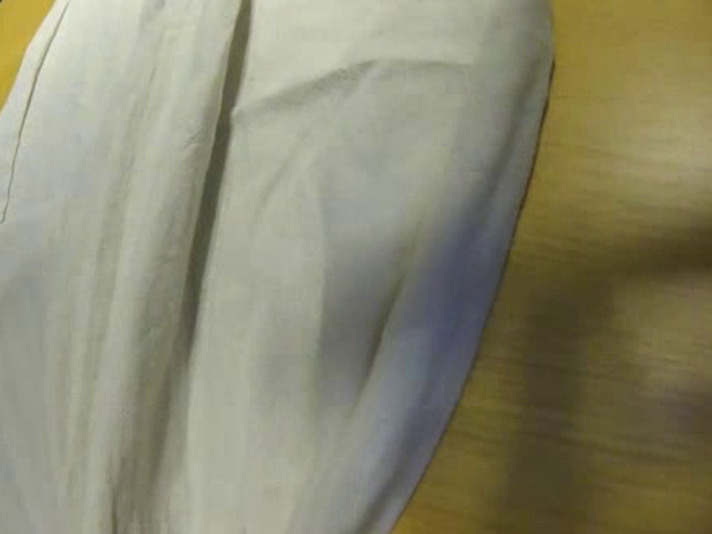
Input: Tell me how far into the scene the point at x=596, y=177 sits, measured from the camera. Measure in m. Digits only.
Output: 0.125
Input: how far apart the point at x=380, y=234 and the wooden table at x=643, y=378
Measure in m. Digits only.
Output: 0.080
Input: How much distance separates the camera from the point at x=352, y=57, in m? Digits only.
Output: 0.165
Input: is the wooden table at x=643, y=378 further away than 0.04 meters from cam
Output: Yes.
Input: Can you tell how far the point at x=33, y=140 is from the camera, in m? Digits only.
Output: 0.273
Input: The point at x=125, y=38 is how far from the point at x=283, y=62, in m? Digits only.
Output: 0.126
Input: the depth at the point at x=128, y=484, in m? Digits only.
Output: 0.161
